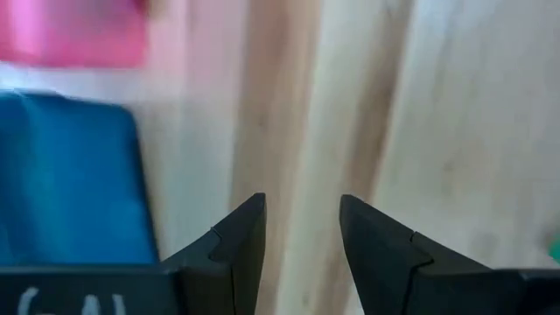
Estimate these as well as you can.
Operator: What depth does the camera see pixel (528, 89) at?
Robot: 0.116 meters
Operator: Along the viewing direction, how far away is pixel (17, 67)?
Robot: 0.261 meters
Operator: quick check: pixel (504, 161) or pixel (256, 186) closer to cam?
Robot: pixel (504, 161)
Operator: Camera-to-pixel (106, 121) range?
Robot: 0.185 meters
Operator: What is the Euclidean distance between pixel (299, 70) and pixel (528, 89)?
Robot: 0.102 meters
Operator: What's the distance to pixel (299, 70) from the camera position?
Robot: 0.154 meters
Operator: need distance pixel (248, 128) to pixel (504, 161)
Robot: 0.130 meters
